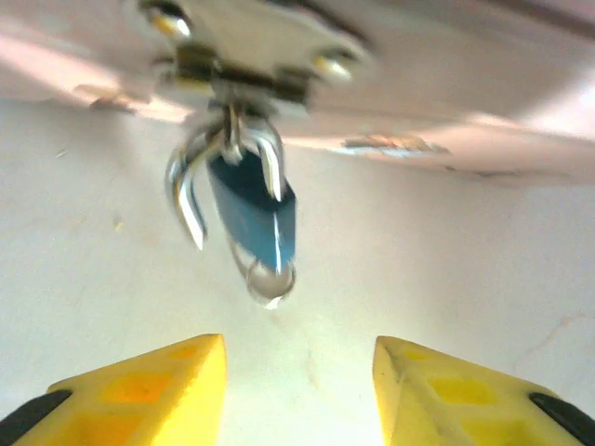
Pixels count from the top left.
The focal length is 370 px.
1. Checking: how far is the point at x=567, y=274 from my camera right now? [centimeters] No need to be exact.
About 15 cm
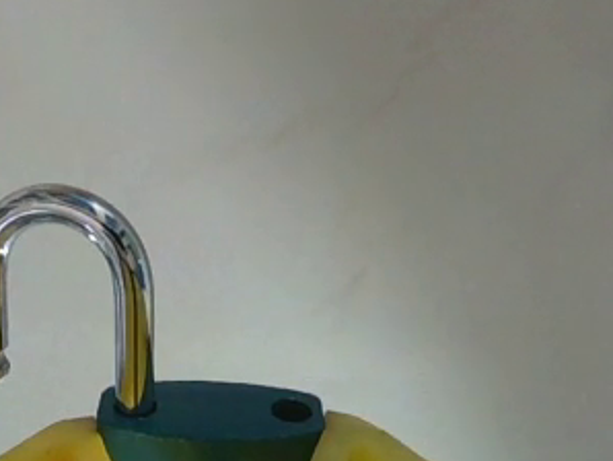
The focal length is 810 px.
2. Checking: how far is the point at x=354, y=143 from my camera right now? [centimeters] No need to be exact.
About 16 cm
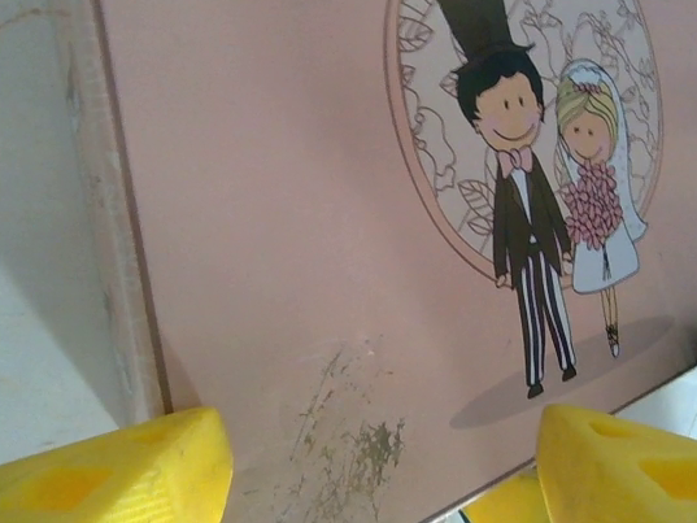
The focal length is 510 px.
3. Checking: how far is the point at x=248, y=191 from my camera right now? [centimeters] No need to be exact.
About 10 cm
